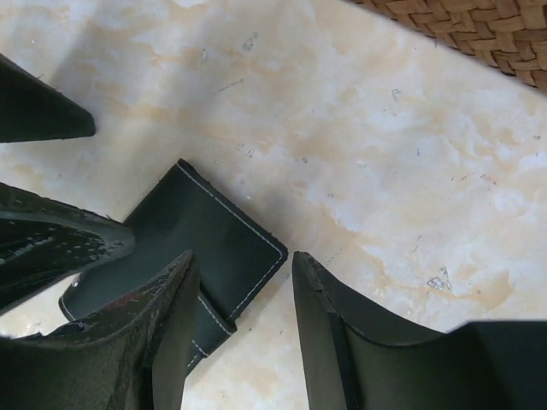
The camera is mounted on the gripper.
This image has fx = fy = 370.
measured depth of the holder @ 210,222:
7.2 inches
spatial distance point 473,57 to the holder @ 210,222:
5.9 inches
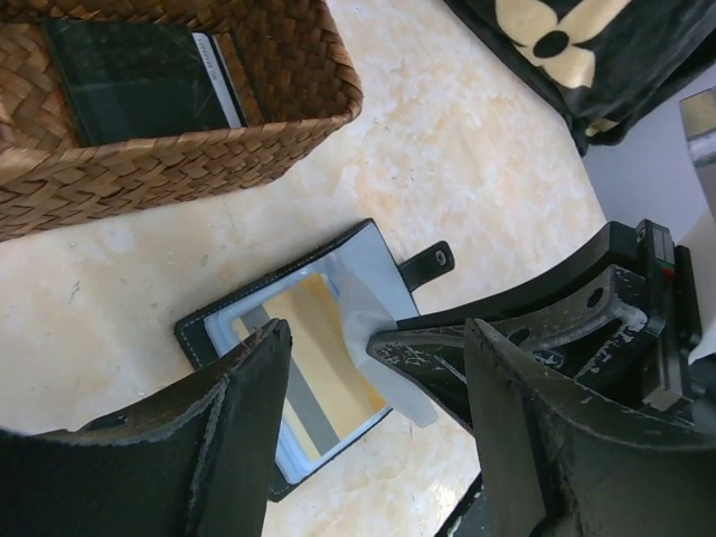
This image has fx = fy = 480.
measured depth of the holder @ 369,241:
12.2 inches
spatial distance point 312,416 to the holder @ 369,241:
4.5 inches
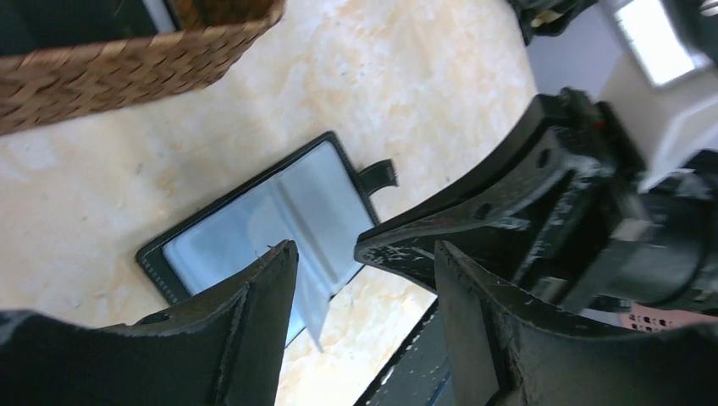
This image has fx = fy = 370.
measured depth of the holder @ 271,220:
9.3 inches
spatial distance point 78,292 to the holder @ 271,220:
4.1 inches
